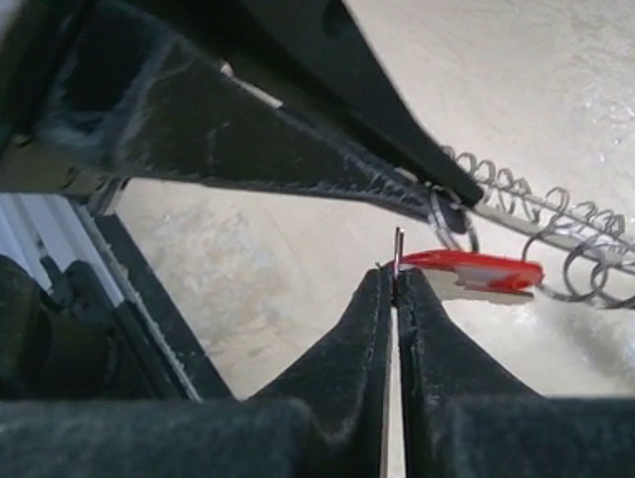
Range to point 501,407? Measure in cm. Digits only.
3.4
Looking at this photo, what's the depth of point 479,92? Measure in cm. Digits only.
42.5
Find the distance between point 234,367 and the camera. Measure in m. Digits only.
0.460
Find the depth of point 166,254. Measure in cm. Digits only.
53.8
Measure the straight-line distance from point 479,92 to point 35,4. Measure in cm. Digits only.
37.5
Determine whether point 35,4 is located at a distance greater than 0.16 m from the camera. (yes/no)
no
